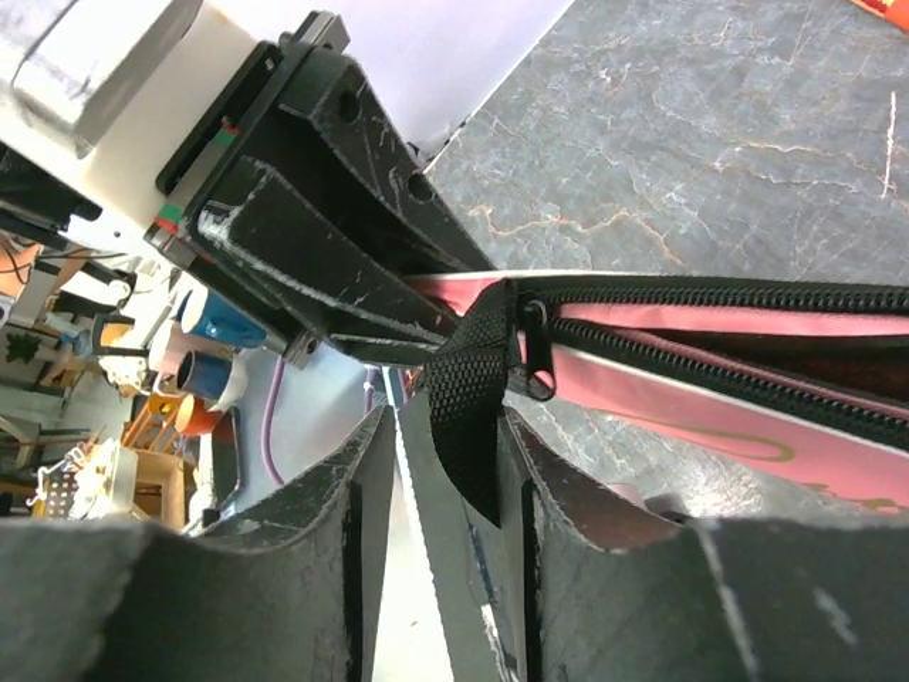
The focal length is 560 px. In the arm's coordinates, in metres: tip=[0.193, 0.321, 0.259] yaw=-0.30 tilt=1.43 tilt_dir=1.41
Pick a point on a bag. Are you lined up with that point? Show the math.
Bag: pixel (777, 375)
Spot straight below the gripper: (759, 532)
Offset right in the picture ≈ 0.075 m
Offset up in the picture ≈ -0.004 m
Picture right, in the arm's axes = (cos(yaw), sin(yaw)) = (cos(-0.30), sin(-0.30)) = (0.955, -0.296)
Picture up, in the arm's axes = (-sin(yaw), cos(yaw)) = (0.296, 0.955)
Move = offset right × picture right + offset up × picture up = 0.075 × (0.955, -0.296) + (-0.004) × (0.296, 0.955) = (0.070, -0.026) m
Goal = tip + move = (0.193, 0.321) + (0.070, -0.026) = (0.263, 0.295) m
Length of the move = √(0.070² + (-0.026)²) = 0.075 m
Lined up (within 0.02 m)? 0.075 ≥ 0.02, so no
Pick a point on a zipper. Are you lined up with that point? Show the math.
Zipper: pixel (585, 337)
Spot straight below the gripper: (759, 532)
Offset right in the picture ≈ 0.038 m (measured parallel to the ground, though from here the point appears left of the landing spot)
Offset up in the picture ≈ 0.015 m
Picture right, in the arm's axes = (cos(yaw), sin(yaw)) = (cos(-0.30), sin(-0.30)) = (0.955, -0.296)
Picture up, in the arm's axes = (-sin(yaw), cos(yaw)) = (0.296, 0.955)
Move = offset right × picture right + offset up × picture up = 0.038 × (0.955, -0.296) + 0.015 × (0.296, 0.955) = (0.041, 0.003) m
Goal = tip + move = (0.193, 0.321) + (0.041, 0.003) = (0.234, 0.324) m
Length of the move = √(0.041² + 0.003²) = 0.041 m
Lined up (within 0.02 m)? 0.041 ≥ 0.02, so no
